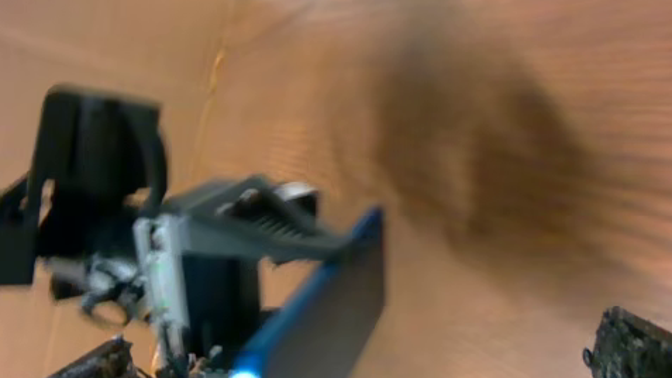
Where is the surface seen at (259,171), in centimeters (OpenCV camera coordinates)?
(-10.7, -2.5, 65.0)

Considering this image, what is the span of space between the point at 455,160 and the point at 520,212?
0.074m

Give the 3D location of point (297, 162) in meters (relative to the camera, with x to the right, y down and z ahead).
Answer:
(-0.046, -0.032, 0.567)

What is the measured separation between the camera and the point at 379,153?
438mm

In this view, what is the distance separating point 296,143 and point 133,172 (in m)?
0.311

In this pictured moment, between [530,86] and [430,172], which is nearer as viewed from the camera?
[530,86]

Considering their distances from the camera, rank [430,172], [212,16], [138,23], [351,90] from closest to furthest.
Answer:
1. [430,172]
2. [351,90]
3. [138,23]
4. [212,16]

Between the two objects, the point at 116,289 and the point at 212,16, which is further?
the point at 212,16

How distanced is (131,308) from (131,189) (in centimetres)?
7.3

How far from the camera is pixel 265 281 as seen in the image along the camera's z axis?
57.6 centimetres

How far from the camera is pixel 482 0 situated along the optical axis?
36.7cm

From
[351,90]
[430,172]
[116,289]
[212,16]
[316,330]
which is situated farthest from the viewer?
[212,16]

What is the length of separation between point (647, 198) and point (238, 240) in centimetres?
21.6

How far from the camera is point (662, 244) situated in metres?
0.230

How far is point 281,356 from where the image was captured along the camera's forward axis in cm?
16.8

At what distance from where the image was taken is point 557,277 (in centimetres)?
27.3

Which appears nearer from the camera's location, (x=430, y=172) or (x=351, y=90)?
(x=430, y=172)

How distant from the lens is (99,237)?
0.266 m

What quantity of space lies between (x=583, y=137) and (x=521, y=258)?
0.085 meters

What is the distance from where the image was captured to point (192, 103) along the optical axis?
883mm

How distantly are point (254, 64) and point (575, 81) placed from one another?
0.561 metres

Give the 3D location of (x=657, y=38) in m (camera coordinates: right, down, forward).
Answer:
(0.181, -0.085, 0.252)

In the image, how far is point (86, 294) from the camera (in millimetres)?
263
